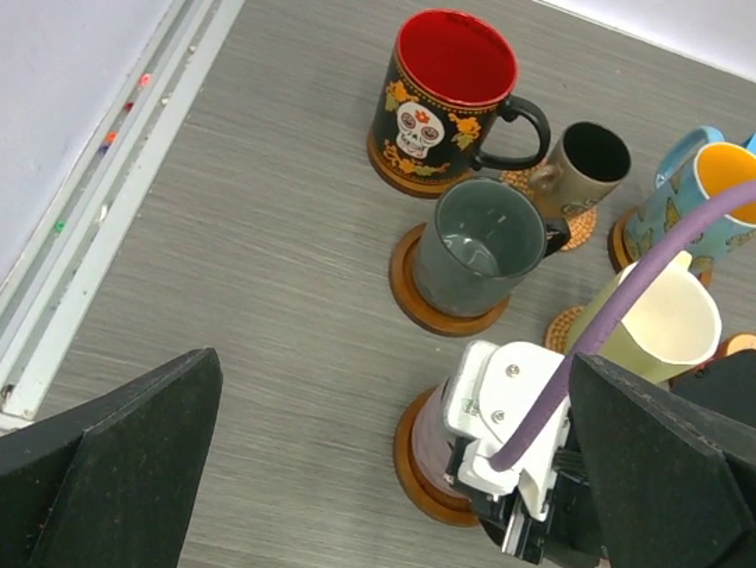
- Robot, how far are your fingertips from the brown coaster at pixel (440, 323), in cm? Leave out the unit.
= 35.7
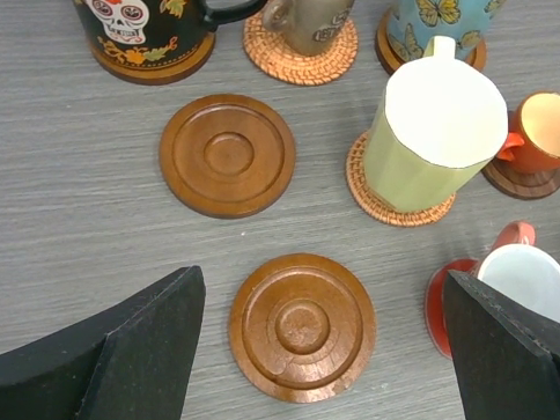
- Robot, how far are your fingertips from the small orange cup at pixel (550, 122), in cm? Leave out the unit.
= 32.8
